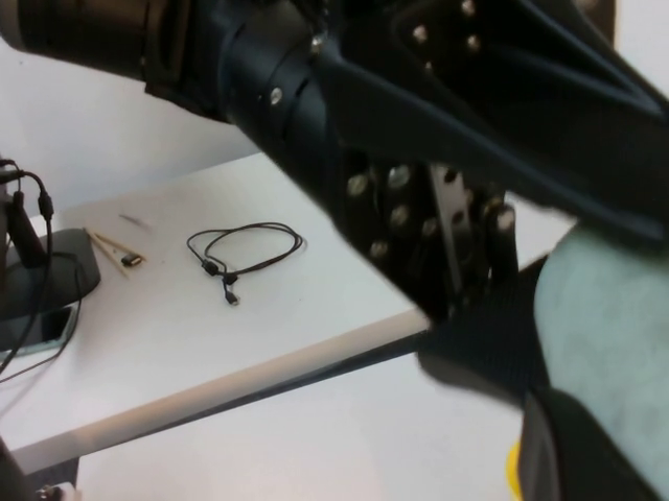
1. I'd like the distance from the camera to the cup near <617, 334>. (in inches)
4 inches
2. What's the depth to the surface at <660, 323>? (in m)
0.10 meters
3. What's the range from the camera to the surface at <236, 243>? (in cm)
85 centimeters
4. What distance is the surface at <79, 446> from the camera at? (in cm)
61 centimeters
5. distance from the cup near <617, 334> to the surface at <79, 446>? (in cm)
61 centimeters
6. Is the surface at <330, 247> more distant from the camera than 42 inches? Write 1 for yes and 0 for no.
0
